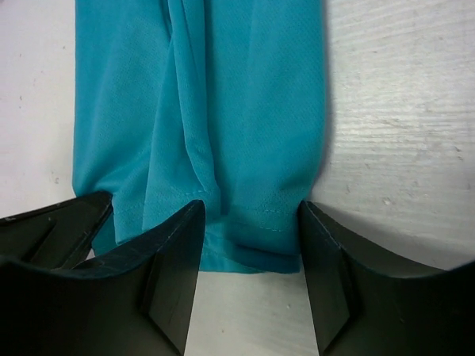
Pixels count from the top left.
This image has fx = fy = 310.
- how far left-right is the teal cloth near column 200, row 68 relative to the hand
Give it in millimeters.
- 26 mm to the left.
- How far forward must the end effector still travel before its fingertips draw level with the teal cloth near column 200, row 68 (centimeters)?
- 7.2 cm.
